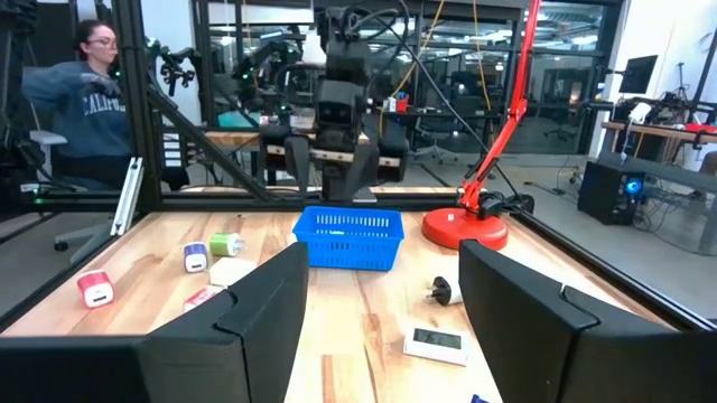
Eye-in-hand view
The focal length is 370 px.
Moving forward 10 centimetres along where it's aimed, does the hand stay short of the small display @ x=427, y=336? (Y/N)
Y

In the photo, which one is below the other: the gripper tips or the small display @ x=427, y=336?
the small display @ x=427, y=336

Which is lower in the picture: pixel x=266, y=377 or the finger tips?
pixel x=266, y=377

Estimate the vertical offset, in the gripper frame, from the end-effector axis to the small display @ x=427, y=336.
down 20.6 centimetres

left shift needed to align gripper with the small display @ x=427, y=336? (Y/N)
N

